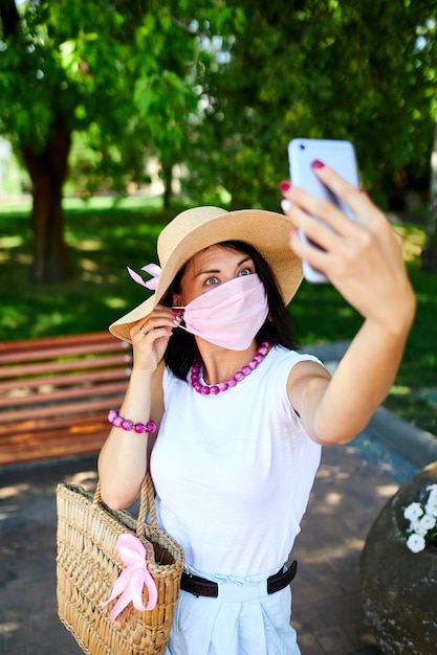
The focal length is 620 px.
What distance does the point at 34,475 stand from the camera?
16.2 feet

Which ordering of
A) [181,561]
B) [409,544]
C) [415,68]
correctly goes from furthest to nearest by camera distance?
[415,68] → [409,544] → [181,561]

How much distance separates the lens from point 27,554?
3.88 metres

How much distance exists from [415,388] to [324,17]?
12.5ft

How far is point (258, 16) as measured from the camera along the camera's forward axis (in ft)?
19.4

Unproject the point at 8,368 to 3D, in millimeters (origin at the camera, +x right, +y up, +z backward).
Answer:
(-1639, -324, -4859)

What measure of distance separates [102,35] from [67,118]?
4.62m

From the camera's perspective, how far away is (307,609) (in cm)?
332

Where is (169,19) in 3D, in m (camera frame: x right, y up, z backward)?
(-0.38, 2.41, -4.86)

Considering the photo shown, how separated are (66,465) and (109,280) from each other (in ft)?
21.8

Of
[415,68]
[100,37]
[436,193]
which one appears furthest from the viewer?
[436,193]

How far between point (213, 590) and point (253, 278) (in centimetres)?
86

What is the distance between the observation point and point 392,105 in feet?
23.7

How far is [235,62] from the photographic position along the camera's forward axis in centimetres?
626

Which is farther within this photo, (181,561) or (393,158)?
(393,158)

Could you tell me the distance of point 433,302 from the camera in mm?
9758

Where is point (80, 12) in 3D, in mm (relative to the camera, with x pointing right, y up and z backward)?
(-1017, 2322, -4566)

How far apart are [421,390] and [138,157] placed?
10.2m

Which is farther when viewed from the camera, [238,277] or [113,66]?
[113,66]

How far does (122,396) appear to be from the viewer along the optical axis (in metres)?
5.33

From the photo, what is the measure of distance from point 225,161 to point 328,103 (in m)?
1.50

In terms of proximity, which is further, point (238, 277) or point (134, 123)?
point (134, 123)

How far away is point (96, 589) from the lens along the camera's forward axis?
1.75 metres
